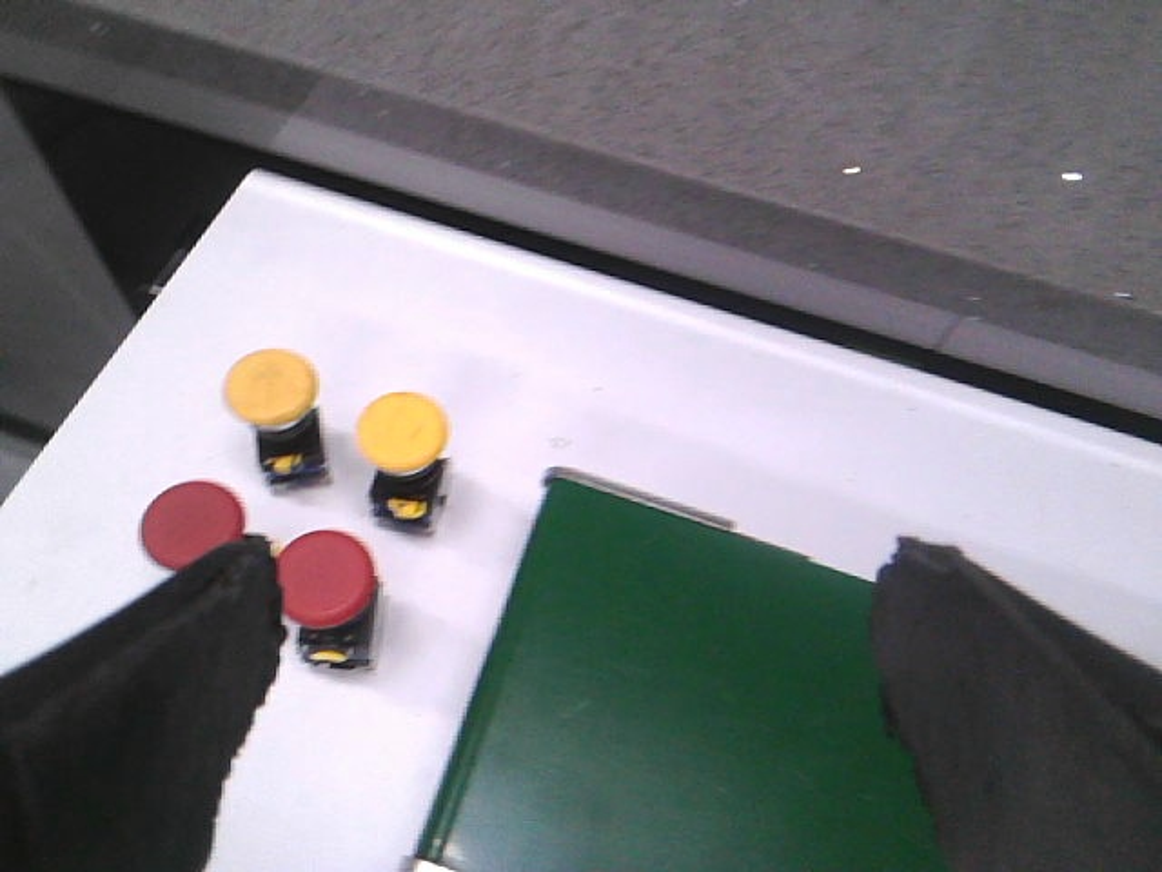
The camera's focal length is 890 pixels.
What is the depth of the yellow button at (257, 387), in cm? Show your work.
Physical size ≈ 3.6 cm
Edge pixels: (226, 387), (316, 387)
Size in the image = 316 - 226 = 90 px
Depth = focal length * physical size / size in the image = 890 * 3.6 / 90 = 35.6 cm
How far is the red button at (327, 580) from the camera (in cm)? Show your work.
Physical size ≈ 3.7 cm
Edge pixels: (318, 531), (335, 625)
Size in the image = sqrt((335 - 318)^2 + (625 - 531)^2) = 96 px
Depth = focal length * physical size / size in the image = 890 * 3.7 / 96 = 34.3 cm
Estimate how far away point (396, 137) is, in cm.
47.6
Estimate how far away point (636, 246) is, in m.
0.50
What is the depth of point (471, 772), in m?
0.31
